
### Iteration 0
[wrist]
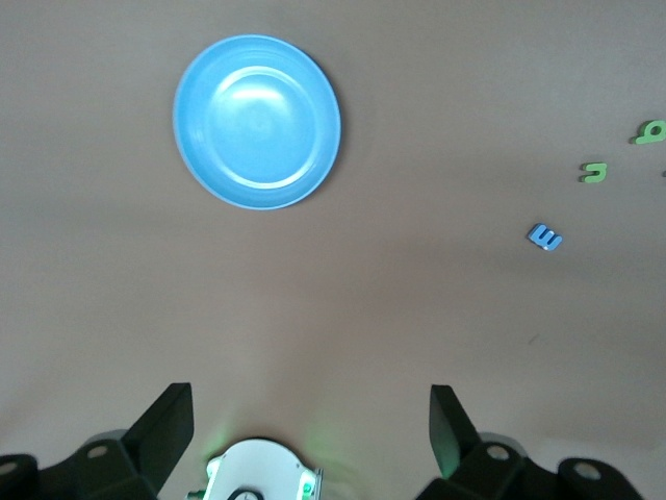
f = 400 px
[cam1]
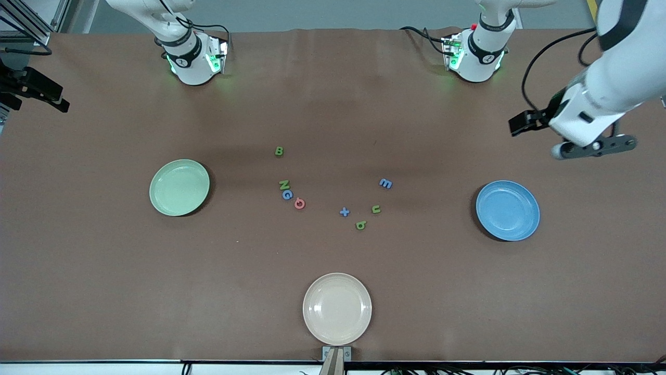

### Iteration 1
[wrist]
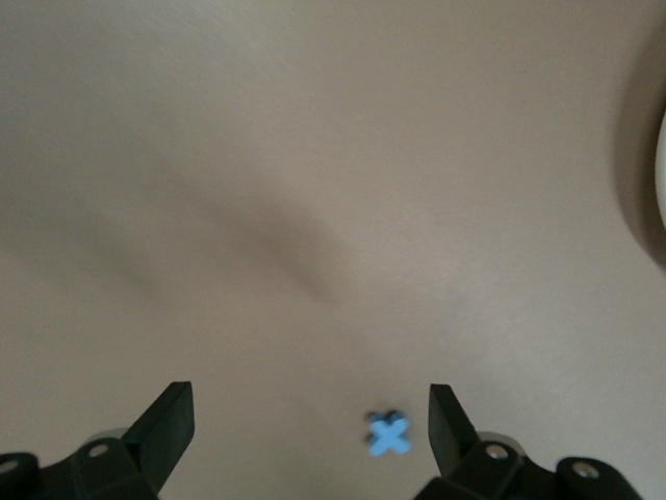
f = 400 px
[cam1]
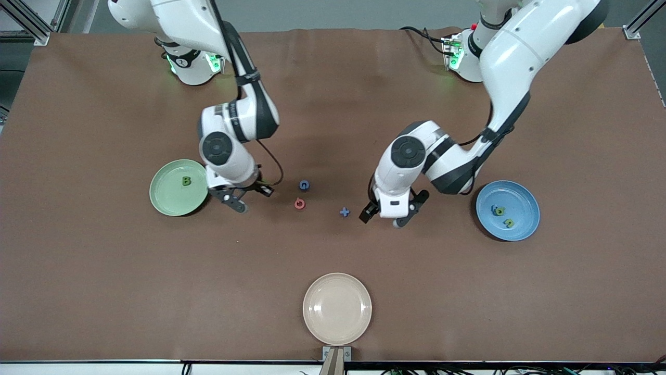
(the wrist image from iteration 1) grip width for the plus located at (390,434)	24 mm
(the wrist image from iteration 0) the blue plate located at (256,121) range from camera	494 mm
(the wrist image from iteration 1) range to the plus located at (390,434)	245 mm
